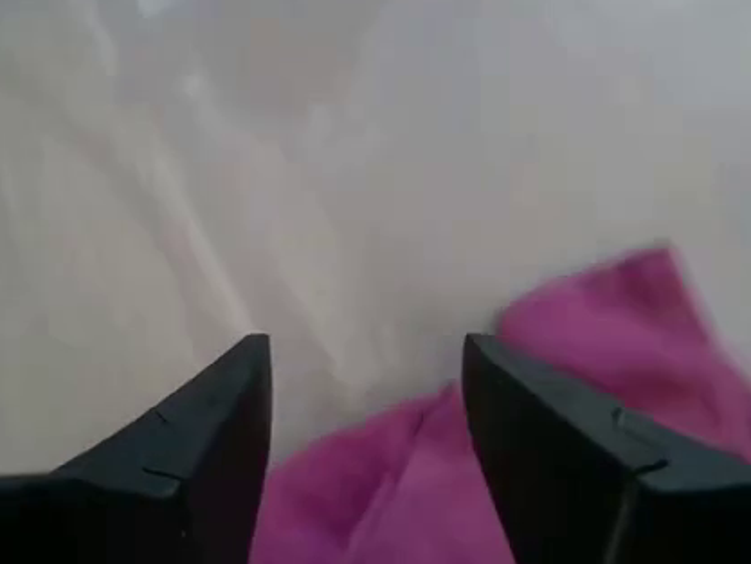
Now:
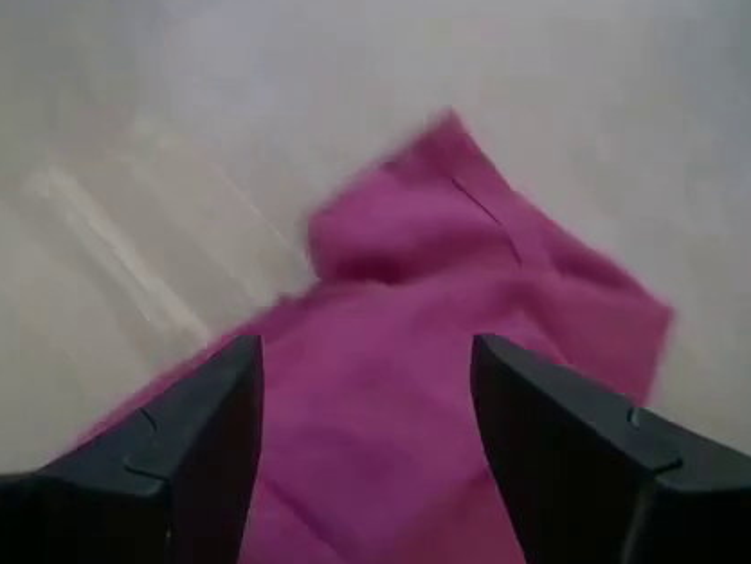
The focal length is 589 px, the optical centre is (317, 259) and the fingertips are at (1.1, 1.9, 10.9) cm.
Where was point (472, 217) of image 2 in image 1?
[662, 356]
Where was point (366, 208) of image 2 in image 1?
[550, 319]
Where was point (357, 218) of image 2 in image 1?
[539, 329]
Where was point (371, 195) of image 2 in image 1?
[558, 307]
